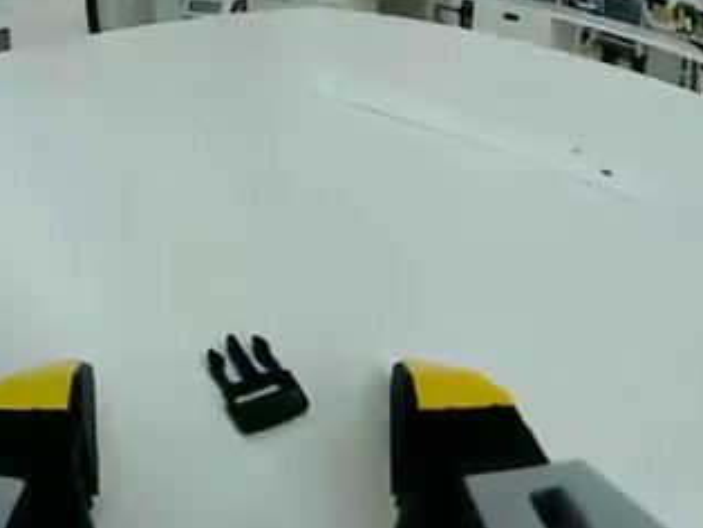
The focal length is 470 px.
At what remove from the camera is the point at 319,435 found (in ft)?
0.427

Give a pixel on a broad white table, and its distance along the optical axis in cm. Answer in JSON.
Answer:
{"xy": [471, 215], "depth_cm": 24.3}

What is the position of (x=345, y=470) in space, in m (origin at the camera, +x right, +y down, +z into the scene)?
(0.001, 0.057, 0.122)

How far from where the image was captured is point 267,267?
189 millimetres

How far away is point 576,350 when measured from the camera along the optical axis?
0.549 feet

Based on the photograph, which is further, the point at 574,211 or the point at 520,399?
the point at 574,211

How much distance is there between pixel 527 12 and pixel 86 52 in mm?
2167

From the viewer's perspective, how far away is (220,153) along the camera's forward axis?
0.272 metres

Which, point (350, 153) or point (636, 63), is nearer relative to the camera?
point (350, 153)

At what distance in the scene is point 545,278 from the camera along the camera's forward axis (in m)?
0.203

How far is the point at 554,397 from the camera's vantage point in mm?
149

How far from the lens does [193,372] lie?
14.0 cm

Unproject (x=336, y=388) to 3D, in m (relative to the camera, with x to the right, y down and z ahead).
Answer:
(-0.003, 0.039, 0.145)

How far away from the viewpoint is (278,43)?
575mm

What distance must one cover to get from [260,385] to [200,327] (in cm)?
3.5

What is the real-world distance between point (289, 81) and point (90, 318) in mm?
332

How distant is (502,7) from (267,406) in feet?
8.017

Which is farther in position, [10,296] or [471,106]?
[471,106]
